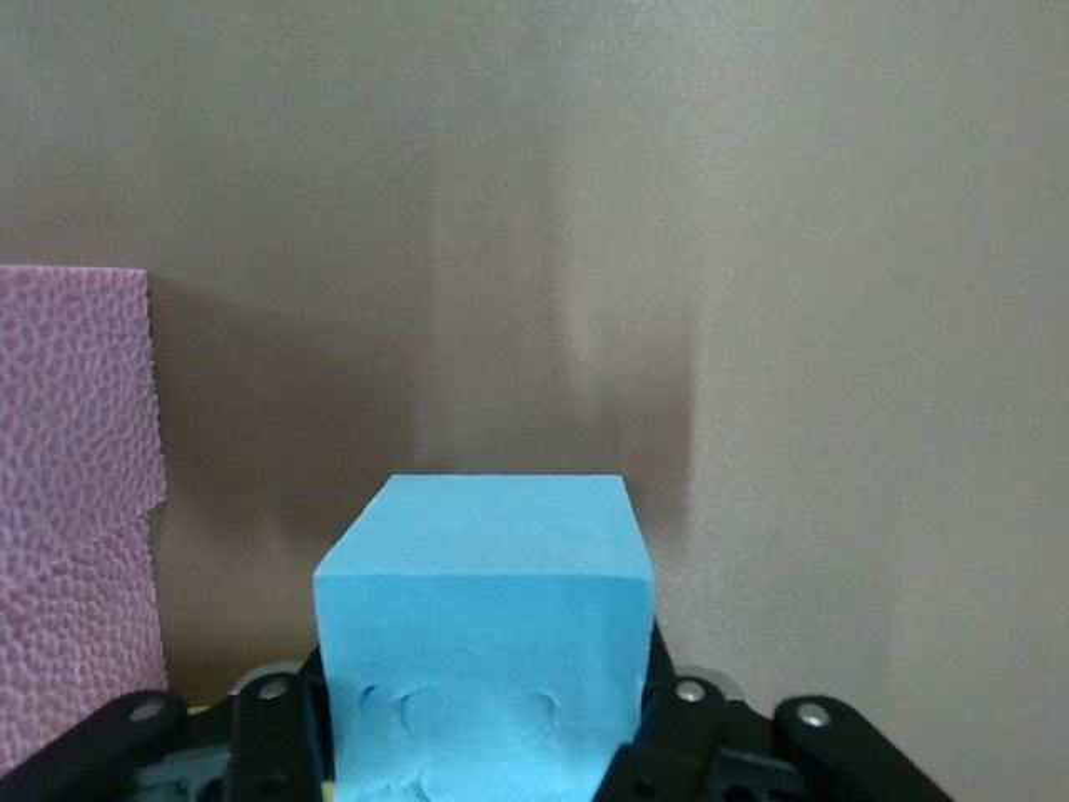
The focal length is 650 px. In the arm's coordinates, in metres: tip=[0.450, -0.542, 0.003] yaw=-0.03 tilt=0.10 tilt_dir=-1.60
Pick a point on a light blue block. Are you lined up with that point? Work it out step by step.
Light blue block: pixel (485, 602)
Where the gripper would land: (499, 653)
Gap right in the image ≈ 0.002 m
Gap up in the image ≈ 0.038 m
Image right, in the arm's axes = (cos(yaw), sin(yaw)) = (cos(-0.03), sin(-0.03)) = (1.000, -0.030)
Image up, in the arm's axes = (-sin(yaw), cos(yaw)) = (0.030, 1.000)
Move = gap right * image right + gap up * image up = 0.002 * (1.000, -0.030) + 0.038 * (0.030, 1.000) = (0.003, 0.038) m
Goal = tip + move = (0.450, -0.542) + (0.003, 0.038) = (0.453, -0.504) m
Distance to move = sqrt(0.003^2 + 0.038^2) = 0.038 m
Lined up (within 0.02 m)? 0.038 >= 0.02, so no
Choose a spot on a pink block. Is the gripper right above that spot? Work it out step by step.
Pink block: pixel (79, 413)
Where the gripper would land: (499, 653)
Gap right in the image ≈ -0.085 m
Gap up in the image ≈ 0.067 m
Image right, in the arm's axes = (cos(yaw), sin(yaw)) = (cos(-0.03), sin(-0.03)) = (1.000, -0.030)
Image up, in the arm's axes = (-sin(yaw), cos(yaw)) = (0.030, 1.000)
Move = gap right * image right + gap up * image up = -0.085 * (1.000, -0.030) + 0.067 * (0.030, 1.000) = (-0.083, 0.070) m
Goal = tip + move = (0.450, -0.542) + (-0.083, 0.070) = (0.367, -0.472) m
Distance to move = sqrt((-0.083)^2 + 0.070^2) = 0.109 m
Lined up (within 0.02 m)? 0.109 >= 0.02, so no
